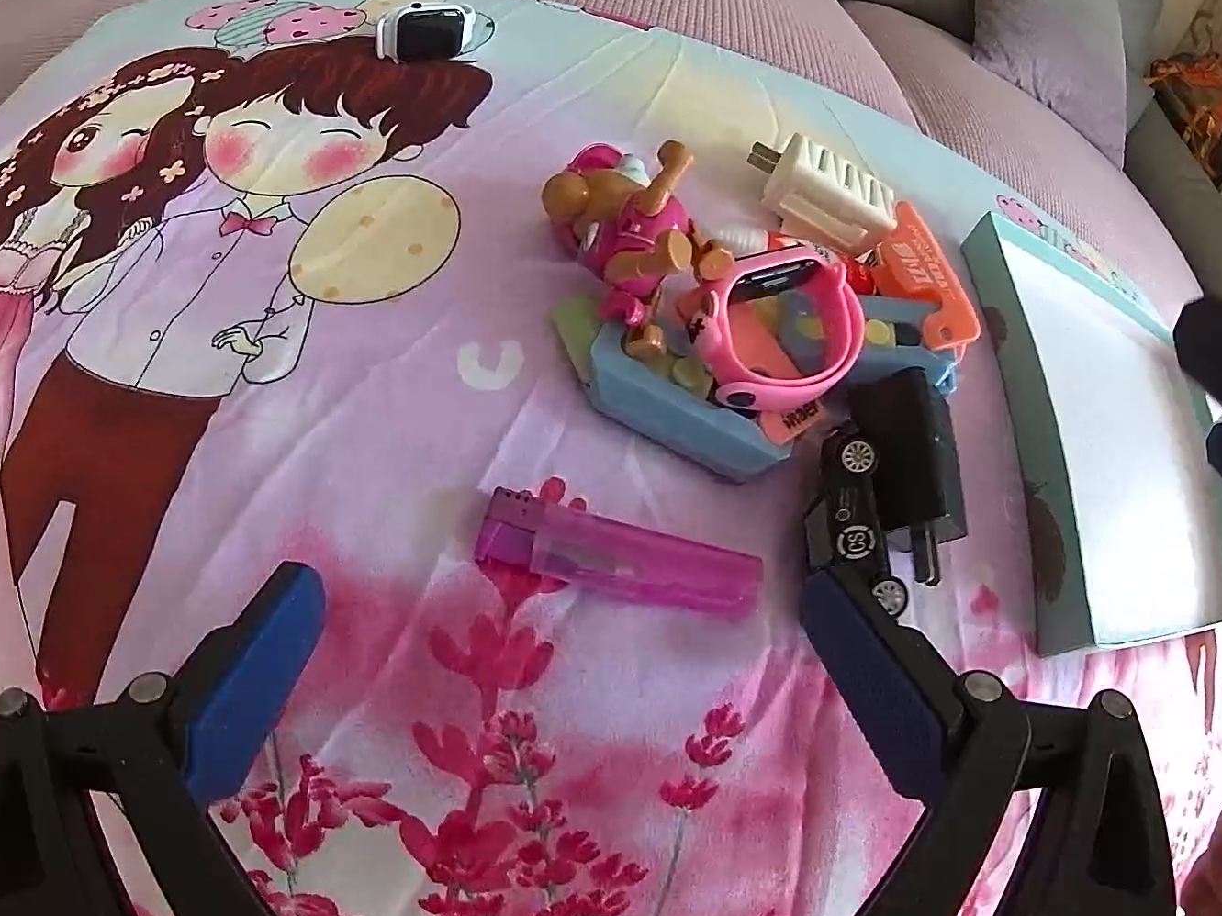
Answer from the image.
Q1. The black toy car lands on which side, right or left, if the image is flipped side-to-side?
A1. Left

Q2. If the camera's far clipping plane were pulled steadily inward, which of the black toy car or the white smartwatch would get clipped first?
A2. The white smartwatch

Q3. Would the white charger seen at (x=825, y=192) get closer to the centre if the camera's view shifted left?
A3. No

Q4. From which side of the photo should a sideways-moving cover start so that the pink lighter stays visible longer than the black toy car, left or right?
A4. Right

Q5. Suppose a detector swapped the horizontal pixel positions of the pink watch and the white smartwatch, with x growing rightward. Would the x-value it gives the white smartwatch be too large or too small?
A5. Too large

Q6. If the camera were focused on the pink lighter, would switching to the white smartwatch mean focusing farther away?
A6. Yes

